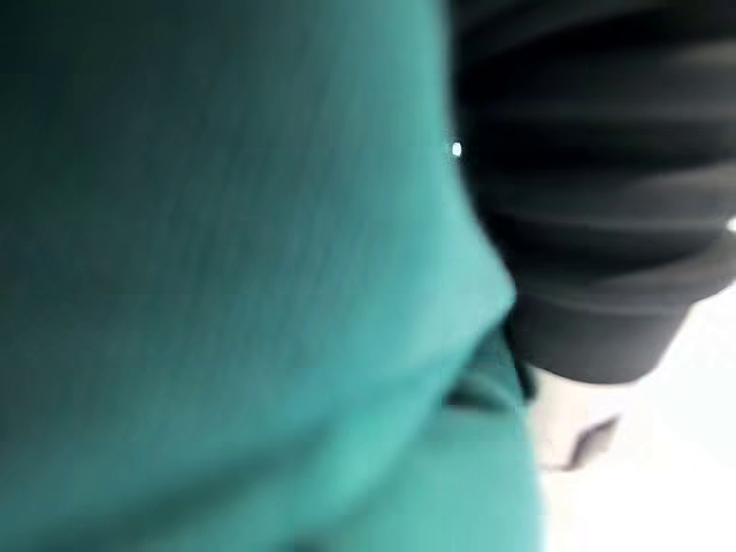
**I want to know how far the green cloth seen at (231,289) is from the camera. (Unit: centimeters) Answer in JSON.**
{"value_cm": 6.5}

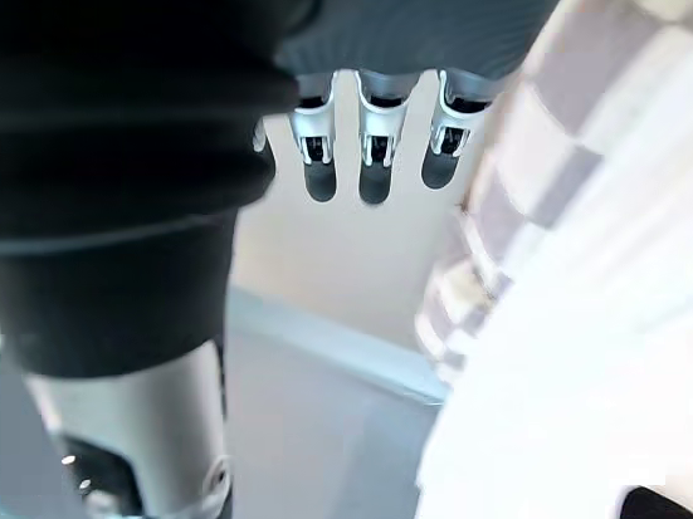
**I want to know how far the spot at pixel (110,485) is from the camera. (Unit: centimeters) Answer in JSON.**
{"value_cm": 7.2}

